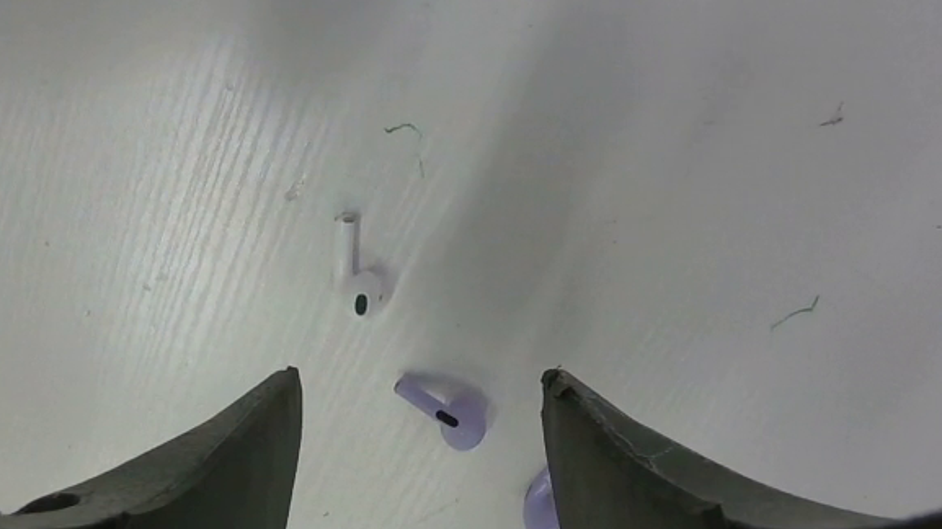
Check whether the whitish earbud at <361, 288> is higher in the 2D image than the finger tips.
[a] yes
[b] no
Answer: [a] yes
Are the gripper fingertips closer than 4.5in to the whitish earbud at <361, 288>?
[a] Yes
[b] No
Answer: [a] Yes
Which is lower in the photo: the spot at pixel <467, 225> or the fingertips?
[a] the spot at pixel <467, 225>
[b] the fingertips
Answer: [b] the fingertips
